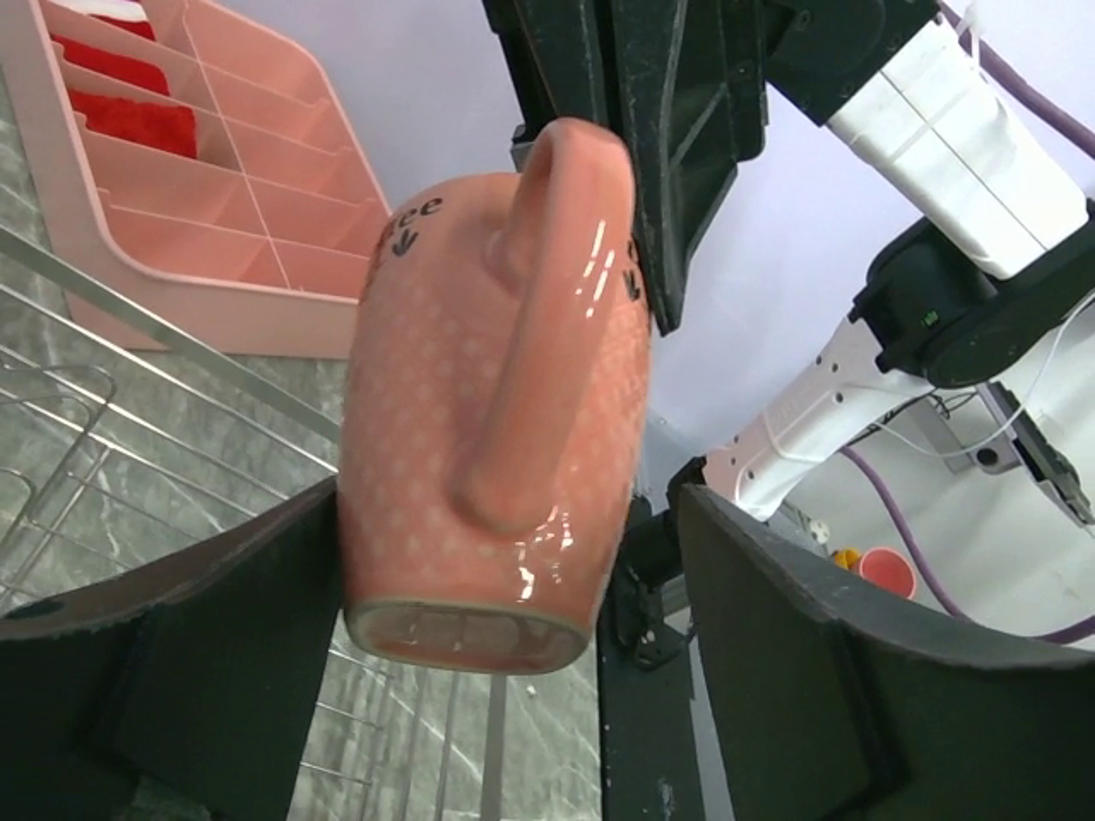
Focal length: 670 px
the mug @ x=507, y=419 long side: 10 cm
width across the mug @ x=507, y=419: 6 cm
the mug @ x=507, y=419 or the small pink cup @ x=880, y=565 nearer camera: the mug
